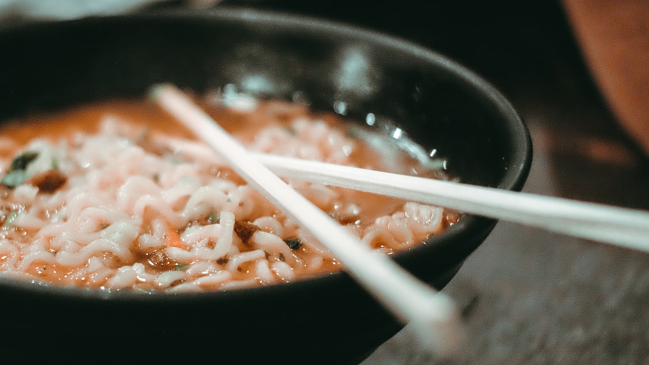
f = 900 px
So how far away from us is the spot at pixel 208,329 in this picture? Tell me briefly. 19.7 cm, roughly.
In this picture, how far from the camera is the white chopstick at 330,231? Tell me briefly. Looks like 21.0 cm.
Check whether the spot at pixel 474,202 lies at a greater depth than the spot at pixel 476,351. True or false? false
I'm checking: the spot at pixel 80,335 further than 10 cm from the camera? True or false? true
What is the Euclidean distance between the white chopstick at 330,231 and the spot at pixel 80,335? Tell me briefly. About 6.2 cm, straight-line.
